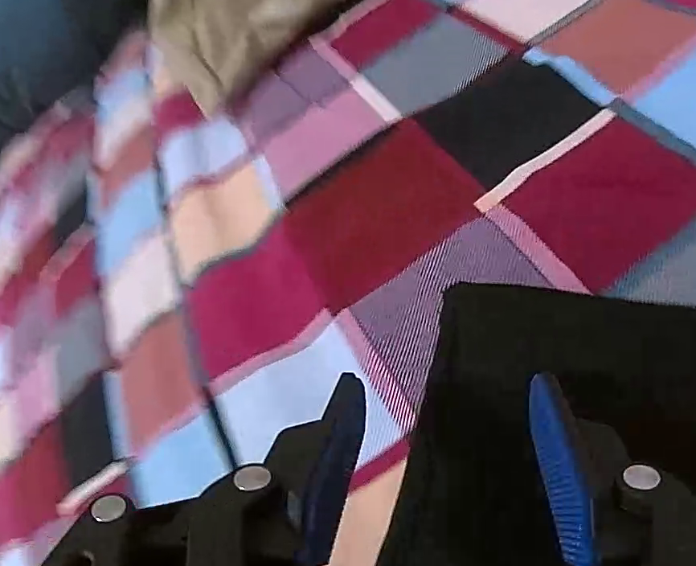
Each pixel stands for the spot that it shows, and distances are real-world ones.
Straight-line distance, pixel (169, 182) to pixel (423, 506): 246mm.
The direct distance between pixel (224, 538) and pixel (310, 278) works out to 146mm.
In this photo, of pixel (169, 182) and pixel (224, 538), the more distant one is pixel (169, 182).
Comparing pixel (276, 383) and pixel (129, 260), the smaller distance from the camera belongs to pixel (276, 383).
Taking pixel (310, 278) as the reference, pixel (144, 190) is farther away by 104mm.
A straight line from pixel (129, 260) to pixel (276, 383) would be 152mm long.
